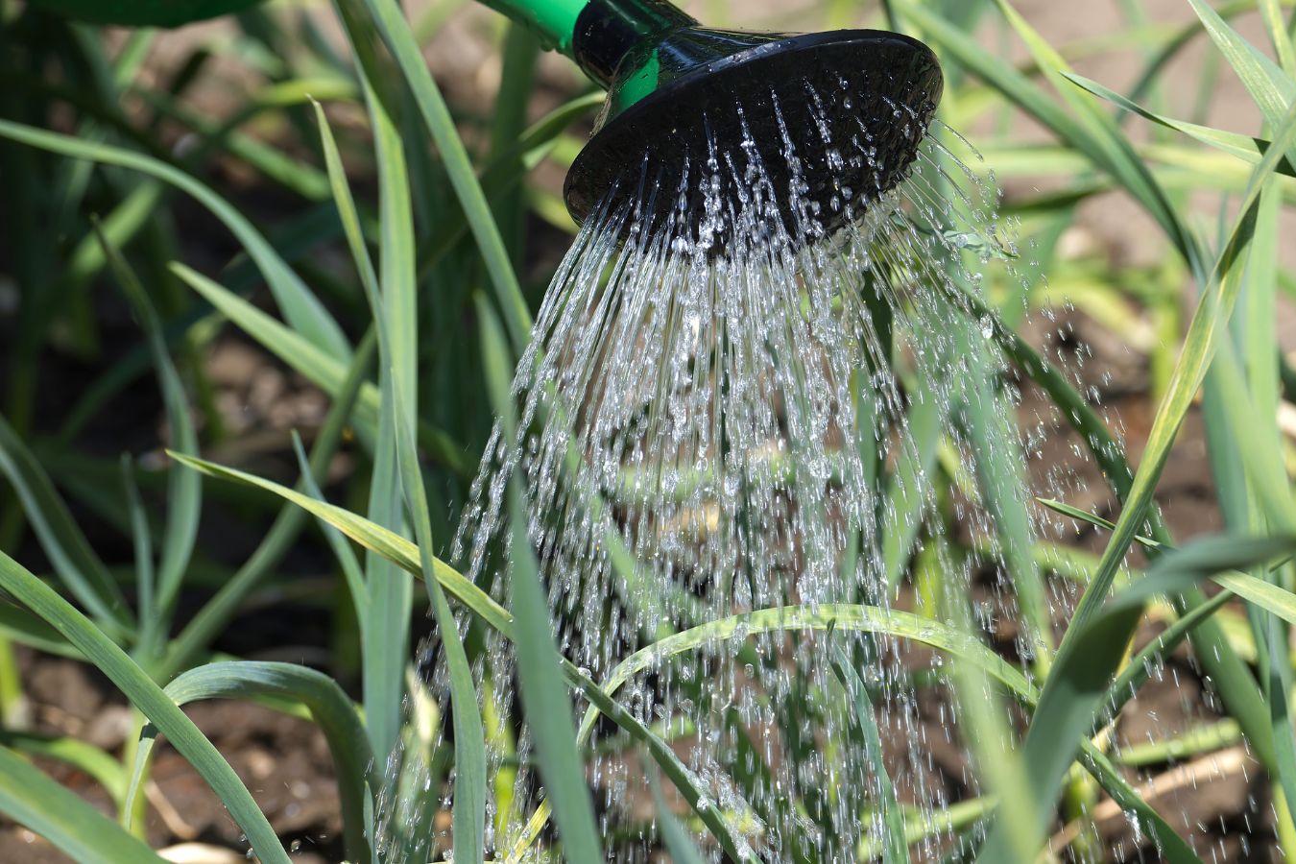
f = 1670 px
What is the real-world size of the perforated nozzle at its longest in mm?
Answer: 105
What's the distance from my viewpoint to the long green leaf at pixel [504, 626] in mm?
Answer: 449
